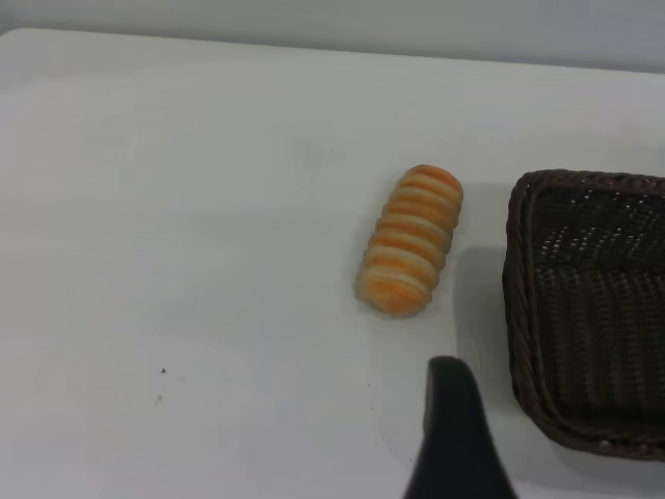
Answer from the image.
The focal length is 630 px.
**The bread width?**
Maybe 0.06 m.

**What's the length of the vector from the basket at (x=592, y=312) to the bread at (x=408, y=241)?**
Just about 0.16 m.

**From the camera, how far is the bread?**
I'd say 0.51 m.

